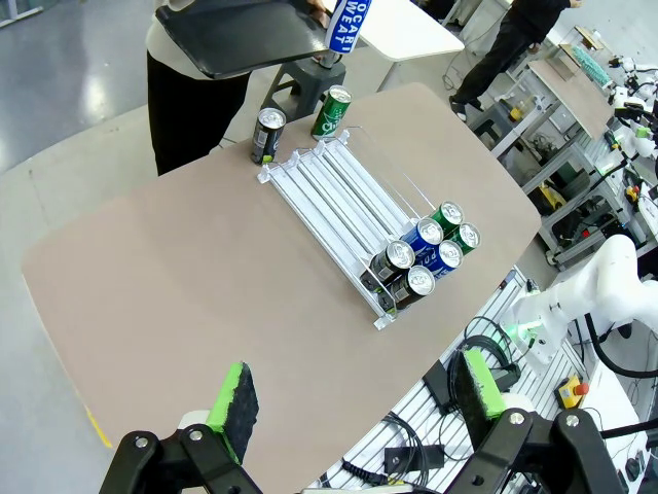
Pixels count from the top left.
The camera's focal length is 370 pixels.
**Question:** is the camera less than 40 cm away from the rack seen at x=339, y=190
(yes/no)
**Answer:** no

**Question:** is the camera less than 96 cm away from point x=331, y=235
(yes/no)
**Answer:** yes

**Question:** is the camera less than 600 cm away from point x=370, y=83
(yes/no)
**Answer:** yes

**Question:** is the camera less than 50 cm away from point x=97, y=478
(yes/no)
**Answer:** no

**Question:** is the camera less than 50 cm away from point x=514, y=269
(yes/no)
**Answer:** no

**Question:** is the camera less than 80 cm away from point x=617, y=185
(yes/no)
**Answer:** no

